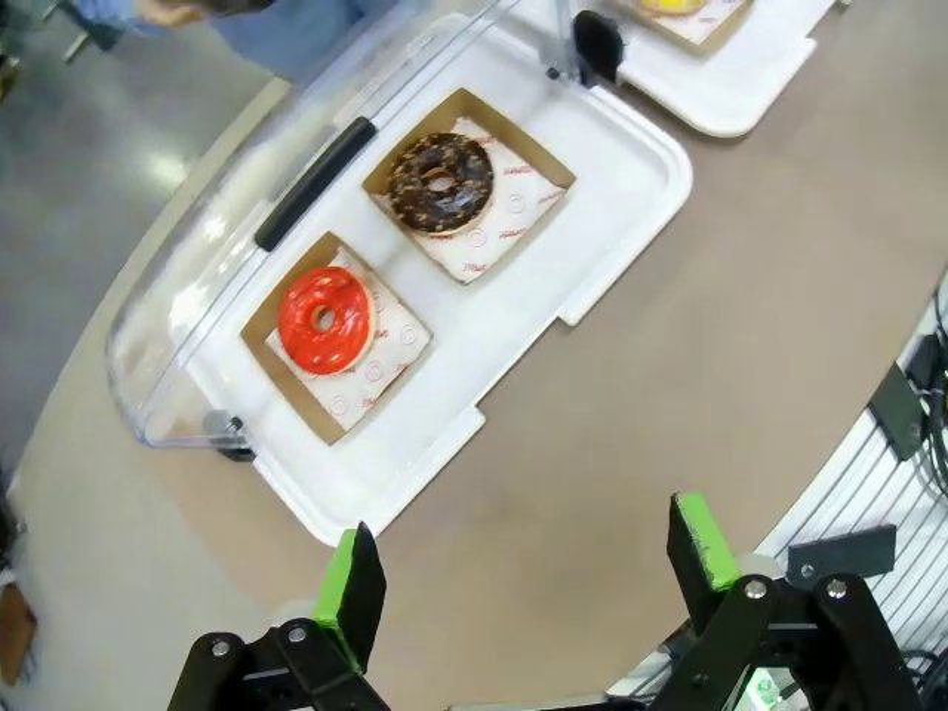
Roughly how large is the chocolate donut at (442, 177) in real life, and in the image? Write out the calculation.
Actual size ≈ 8.9 cm
Edge pixels: (388, 185), (492, 185)
Size in pixels = 492 - 388 = 104 px
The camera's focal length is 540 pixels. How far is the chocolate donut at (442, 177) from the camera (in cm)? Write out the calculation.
Distance from the camera = focal length · actual size / size in pixels = 540 · 8.9 / 104 = 46.2 cm
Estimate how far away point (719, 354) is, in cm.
41.2
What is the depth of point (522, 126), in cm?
45.0
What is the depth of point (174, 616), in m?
1.44
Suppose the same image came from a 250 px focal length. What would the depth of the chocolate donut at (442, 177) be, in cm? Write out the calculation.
Distance from the camera = focal length · actual size / size in pixels = 250 · 8.9 / 104 = 21.4 cm
